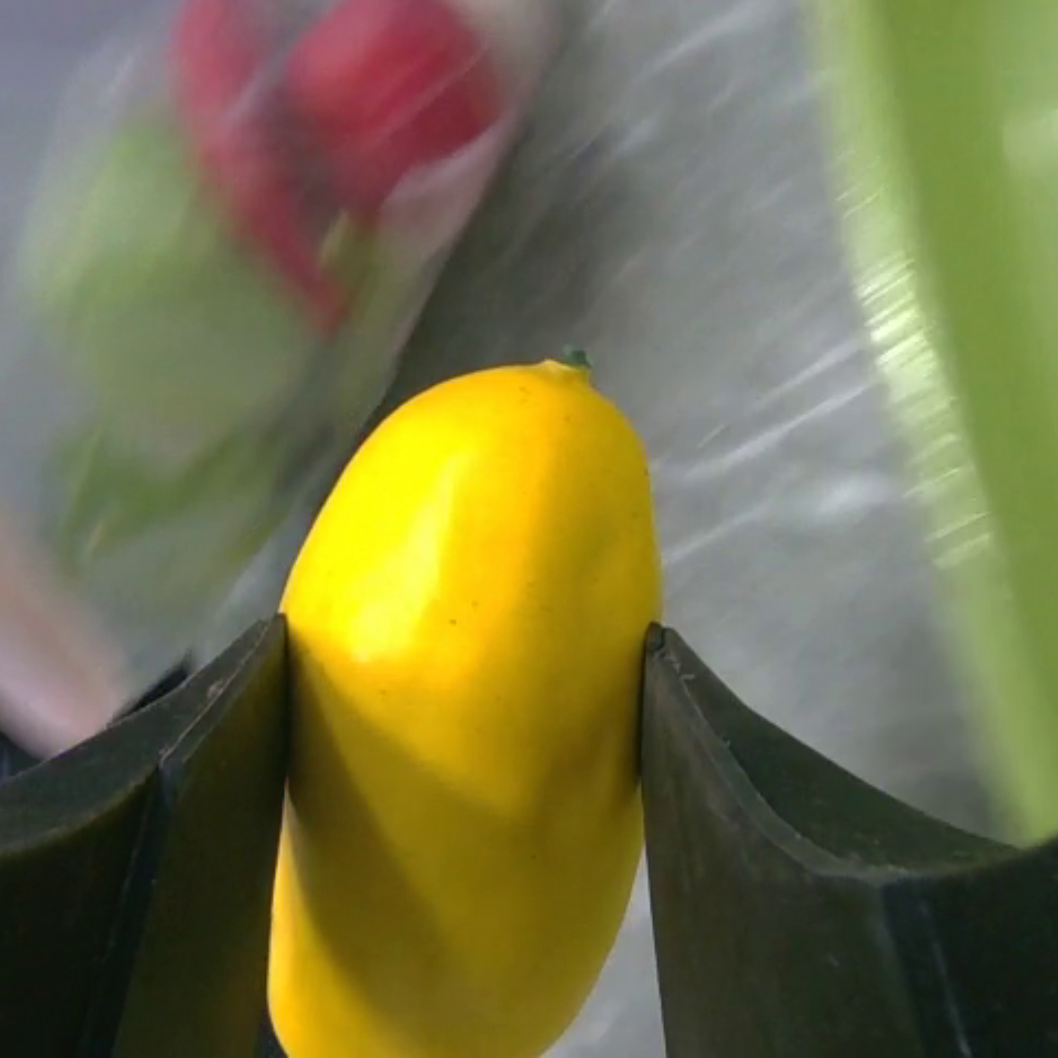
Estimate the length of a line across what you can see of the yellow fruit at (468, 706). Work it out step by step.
Real span ≈ 4.7 cm
Edges: (295, 700), (636, 712)
Span in the image = sqrt((636 - 295)^2 + (712 - 700)^2) = 341 px
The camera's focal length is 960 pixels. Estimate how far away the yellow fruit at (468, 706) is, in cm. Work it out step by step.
Depth = focal length * real span / span in the image = 960 * 4.7 / 341 = 13.2 cm
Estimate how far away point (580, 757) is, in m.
0.129
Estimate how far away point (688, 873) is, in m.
0.106
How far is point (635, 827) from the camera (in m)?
0.142
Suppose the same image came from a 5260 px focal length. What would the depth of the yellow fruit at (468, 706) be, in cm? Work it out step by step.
Depth = focal length * real span / span in the image = 5260 * 4.7 / 341 = 72.5 cm
